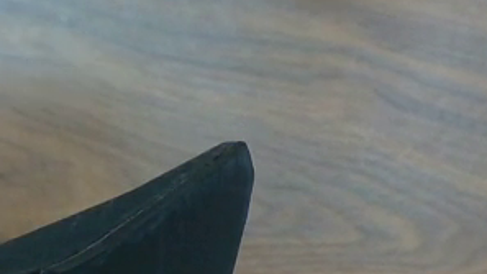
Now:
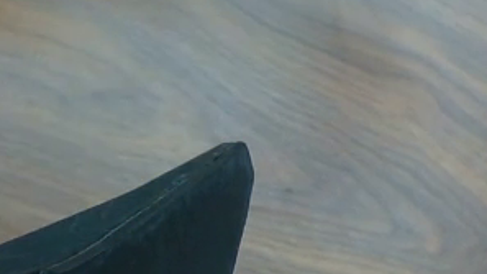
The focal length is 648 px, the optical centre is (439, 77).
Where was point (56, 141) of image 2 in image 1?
out of view
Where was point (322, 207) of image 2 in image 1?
[280, 232]
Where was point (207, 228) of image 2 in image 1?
on the gripper
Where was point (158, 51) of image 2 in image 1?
[48, 114]
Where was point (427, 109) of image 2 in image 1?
[367, 104]
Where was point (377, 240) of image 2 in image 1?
[350, 250]
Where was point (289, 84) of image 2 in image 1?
[205, 114]
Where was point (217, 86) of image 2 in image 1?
[126, 135]
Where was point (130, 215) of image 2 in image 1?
on the gripper
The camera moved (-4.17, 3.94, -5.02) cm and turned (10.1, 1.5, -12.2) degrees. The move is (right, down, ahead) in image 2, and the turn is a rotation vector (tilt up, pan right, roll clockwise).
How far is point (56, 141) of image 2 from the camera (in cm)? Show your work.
Same point in image 1: out of view, so can't triangulate
Depth by eye: about 31.6 cm
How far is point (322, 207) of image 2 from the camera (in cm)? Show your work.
Same point in image 1: (280, 232)
Lens distortion: small
Corrected for the turn = (280, 232) rotated by (-10.1, -1.5, 12.2) degrees = (209, 318)
Disparity in x = 209 - 322 = -113 px
Pixels from centre = 209 - 439 = -230 px
Depth = (focal length * move right - pixels from centre * move ahead) / disparity = (648 * (-4.17) - (-230) * (-5.02)) / (-113) = (-2702.16 - 1154.6) / (-113) = -3856.76 / (-113) = 34.1 cm
